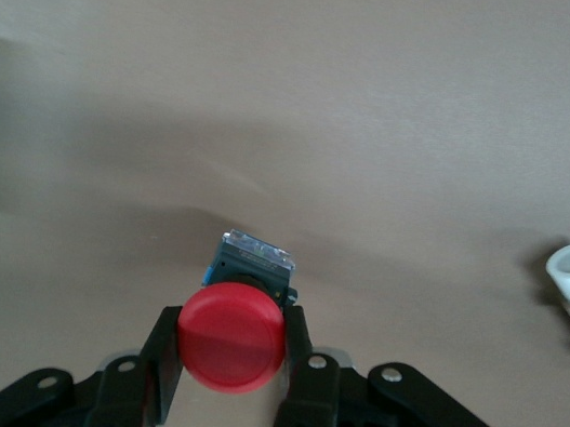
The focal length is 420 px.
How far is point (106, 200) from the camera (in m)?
0.274
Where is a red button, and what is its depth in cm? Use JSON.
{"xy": [230, 329], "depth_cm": 14.7}
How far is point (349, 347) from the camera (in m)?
0.283
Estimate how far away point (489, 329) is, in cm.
27.7
